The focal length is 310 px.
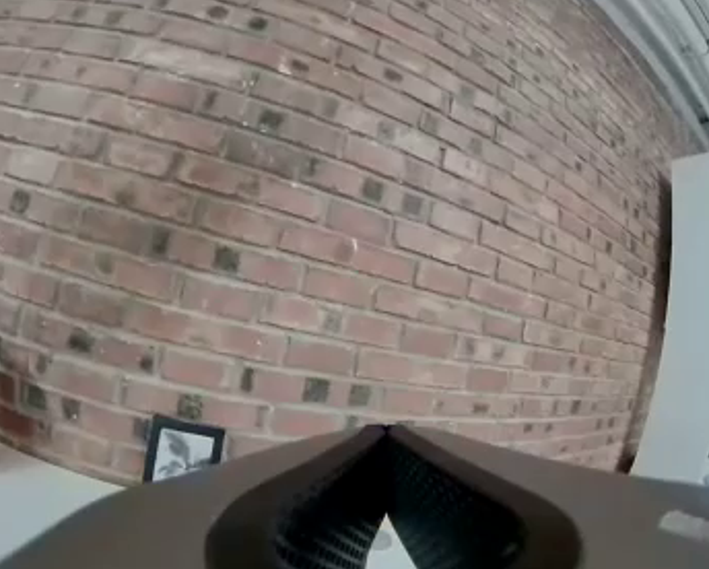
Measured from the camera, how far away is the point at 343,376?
1.618 ft

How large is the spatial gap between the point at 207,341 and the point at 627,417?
1246 mm

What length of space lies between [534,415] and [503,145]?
62.0cm

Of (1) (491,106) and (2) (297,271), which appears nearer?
(2) (297,271)

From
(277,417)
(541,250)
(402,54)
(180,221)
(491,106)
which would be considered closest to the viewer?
(180,221)

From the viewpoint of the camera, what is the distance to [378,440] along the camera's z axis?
9.9 centimetres

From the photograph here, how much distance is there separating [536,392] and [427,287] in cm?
39.3

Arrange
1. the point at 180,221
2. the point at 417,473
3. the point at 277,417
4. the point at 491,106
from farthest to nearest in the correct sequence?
the point at 491,106, the point at 277,417, the point at 180,221, the point at 417,473

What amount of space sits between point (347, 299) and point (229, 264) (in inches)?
7.30

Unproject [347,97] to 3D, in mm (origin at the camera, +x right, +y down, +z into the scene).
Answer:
(-16, -317, 482)

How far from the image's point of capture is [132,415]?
39.7cm

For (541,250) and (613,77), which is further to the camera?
(613,77)

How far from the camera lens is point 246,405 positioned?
1.472ft

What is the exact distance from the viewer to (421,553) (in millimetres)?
81

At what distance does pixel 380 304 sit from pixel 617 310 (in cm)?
75.8

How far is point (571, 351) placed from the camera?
66.5cm

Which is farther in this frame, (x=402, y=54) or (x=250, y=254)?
(x=402, y=54)

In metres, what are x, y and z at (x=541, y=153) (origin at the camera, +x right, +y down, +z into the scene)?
(0.431, -0.307, 0.619)

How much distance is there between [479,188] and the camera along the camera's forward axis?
56.4 cm

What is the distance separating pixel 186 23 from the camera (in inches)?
15.53

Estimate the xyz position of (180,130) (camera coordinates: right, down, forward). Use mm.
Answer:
(-262, -227, 408)

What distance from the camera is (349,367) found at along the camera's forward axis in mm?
496

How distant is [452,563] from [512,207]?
651 millimetres
